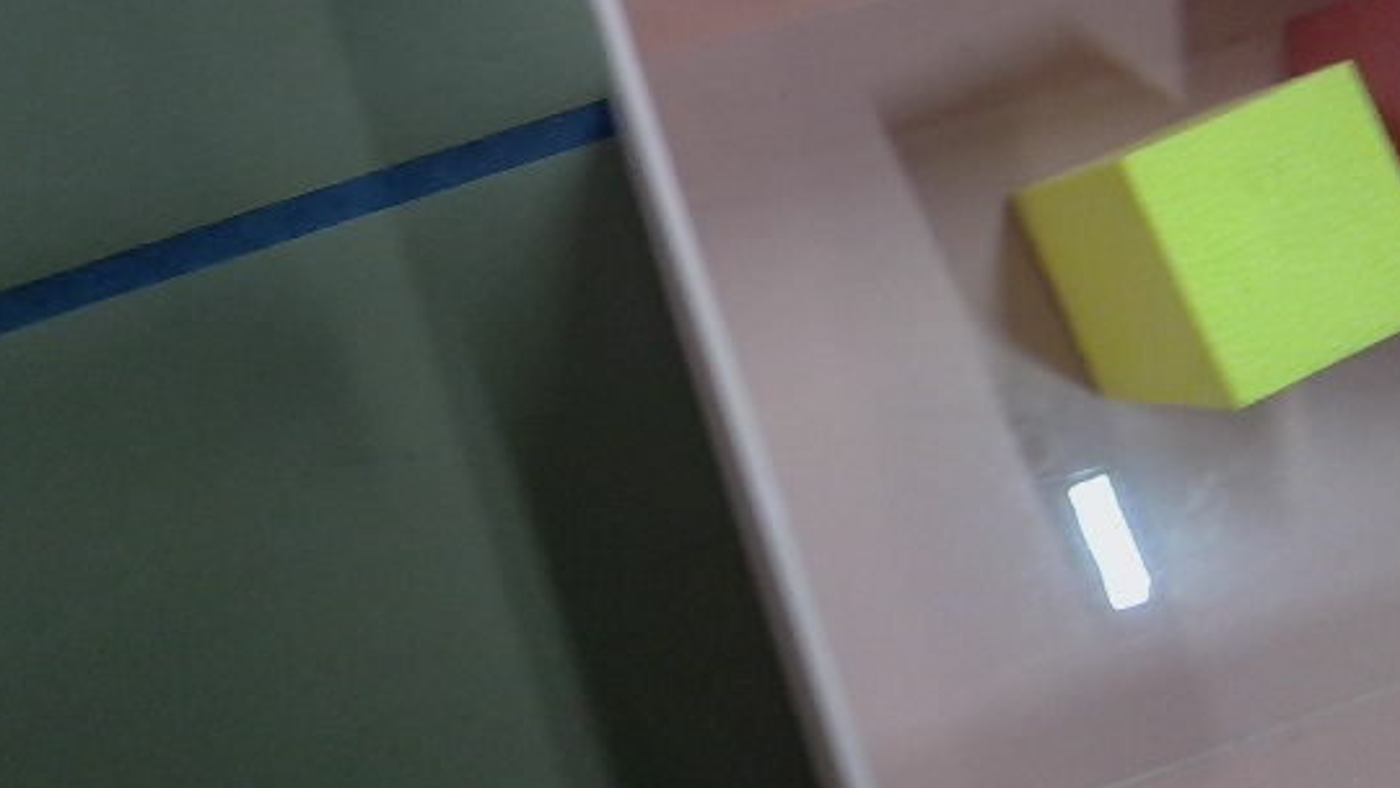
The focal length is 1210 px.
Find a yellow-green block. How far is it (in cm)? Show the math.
Location: (1250, 244)
Endpoints: (1180, 125), (1298, 379)
Apparent size = sqrt((1298 - 1180)**2 + (379 - 125)**2) = 280 px
Physical size ~ 6.2 cm
Distance = focal length * physical size / apparent size = 1210 * 6.2 / 280 = 26.8 cm
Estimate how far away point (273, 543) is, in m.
0.30
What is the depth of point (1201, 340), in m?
0.27
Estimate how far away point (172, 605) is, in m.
0.30
